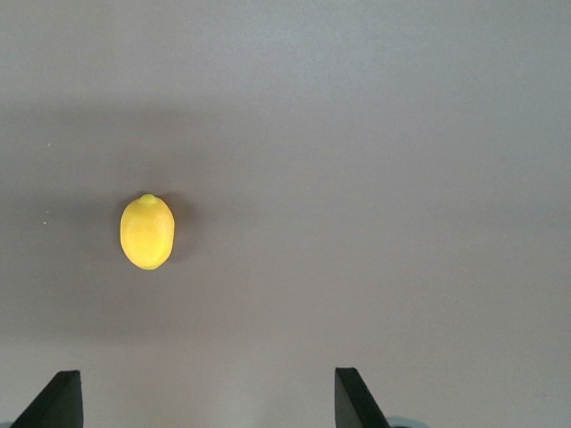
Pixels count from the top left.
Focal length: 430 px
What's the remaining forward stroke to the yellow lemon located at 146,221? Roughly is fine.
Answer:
About 12 in
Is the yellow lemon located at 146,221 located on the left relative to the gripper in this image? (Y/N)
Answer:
Y
